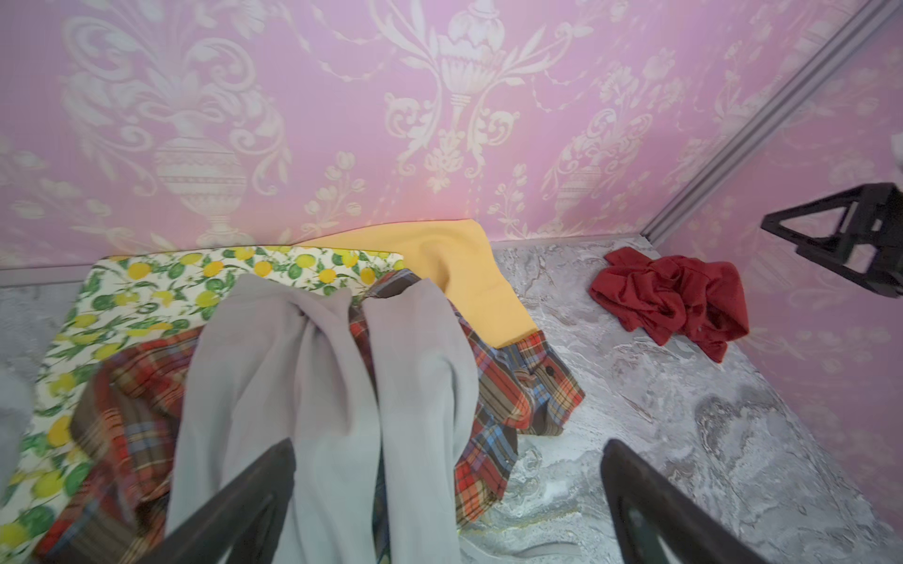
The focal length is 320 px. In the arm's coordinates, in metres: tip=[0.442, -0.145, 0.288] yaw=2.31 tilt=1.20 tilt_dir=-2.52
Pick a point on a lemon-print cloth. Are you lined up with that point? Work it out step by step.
Lemon-print cloth: at (148, 296)
Where the gripper would land if it went straight down: (373, 528)
Gap right in the image: about -0.273 m
Gap up in the image: about 0.203 m
Image right, in the arm's axes = (cos(yaw), sin(yaw)) = (cos(2.31), sin(2.31)) = (-0.674, 0.739)
Image up, in the arm's axes = (-sin(yaw), cos(yaw)) = (-0.739, -0.674)
Move = gap right * image right + gap up * image up = -0.273 * (-0.674, 0.739) + 0.203 * (-0.739, -0.674) = (0.034, -0.339) m
Goal = tip + move = (0.442, -0.145) + (0.034, -0.339) = (0.476, -0.484) m
Length of the move = sqrt(0.034^2 + (-0.339)^2) = 0.341 m
Lined up (within 0.02 m)? 0.341 >= 0.02, so no
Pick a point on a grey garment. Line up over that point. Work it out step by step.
Grey garment: at (424, 367)
Where the gripper would land if it went straight down: (373, 528)
Gap right in the image: about 0.022 m
Gap up in the image: about 0.096 m
Image right, in the arm's axes = (cos(yaw), sin(yaw)) = (cos(2.31), sin(2.31)) = (-0.674, 0.739)
Image up, in the arm's axes = (-sin(yaw), cos(yaw)) = (-0.739, -0.674)
Move = gap right * image right + gap up * image up = 0.022 * (-0.674, 0.739) + 0.096 * (-0.739, -0.674) = (-0.086, -0.048) m
Goal = tip + move = (0.442, -0.145) + (-0.086, -0.048) = (0.356, -0.193) m
Length of the move = sqrt((-0.086)^2 + (-0.048)^2) = 0.098 m
Lined up before moving (within 0.02 m)? 0.098 >= 0.02, so no
